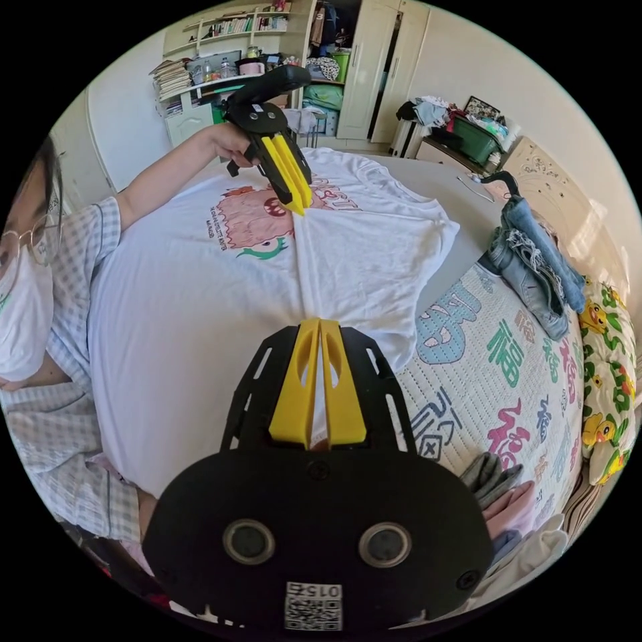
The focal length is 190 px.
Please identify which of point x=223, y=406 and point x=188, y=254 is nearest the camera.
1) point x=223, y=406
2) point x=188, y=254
1) point x=223, y=406
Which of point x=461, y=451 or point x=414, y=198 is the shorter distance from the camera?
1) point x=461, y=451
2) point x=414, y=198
1) point x=461, y=451
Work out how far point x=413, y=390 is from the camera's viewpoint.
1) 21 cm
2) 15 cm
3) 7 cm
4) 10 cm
1) 21 cm
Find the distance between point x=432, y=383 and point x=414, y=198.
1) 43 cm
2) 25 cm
1) 43 cm
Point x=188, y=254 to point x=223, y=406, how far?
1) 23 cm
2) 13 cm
1) 23 cm
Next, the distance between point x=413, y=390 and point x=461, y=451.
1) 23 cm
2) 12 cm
2) 12 cm
